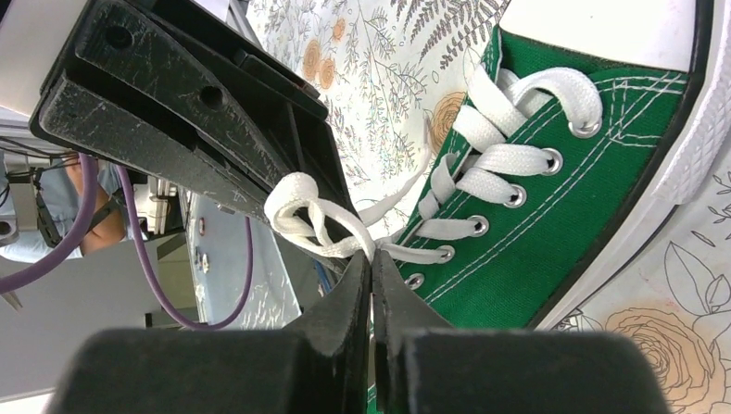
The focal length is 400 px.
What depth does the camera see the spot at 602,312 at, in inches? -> 6.3 inches
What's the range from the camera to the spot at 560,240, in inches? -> 5.6 inches
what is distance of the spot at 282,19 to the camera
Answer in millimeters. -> 463 millimeters
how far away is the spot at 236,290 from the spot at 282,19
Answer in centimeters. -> 38.0 centimeters
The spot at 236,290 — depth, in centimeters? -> 60.2 centimeters
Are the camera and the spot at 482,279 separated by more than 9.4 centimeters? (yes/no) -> yes
